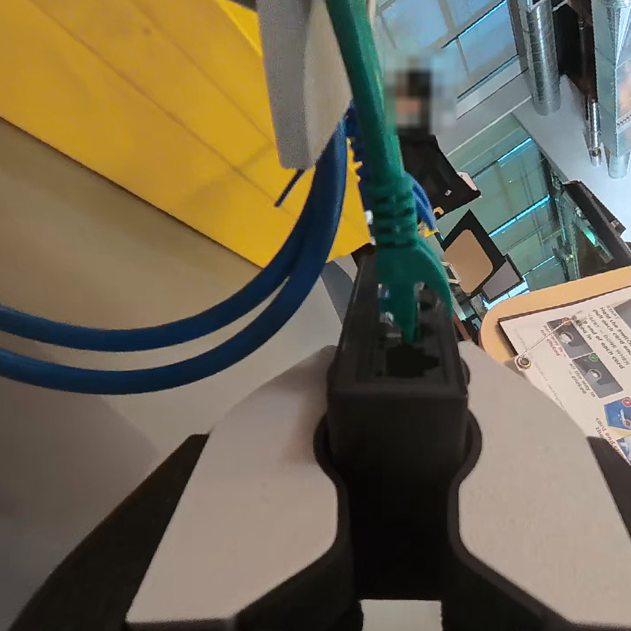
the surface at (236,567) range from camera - 3 inches
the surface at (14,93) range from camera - 9 inches
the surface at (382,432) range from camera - 3 inches
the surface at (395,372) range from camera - 3 inches
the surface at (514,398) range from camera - 4 inches
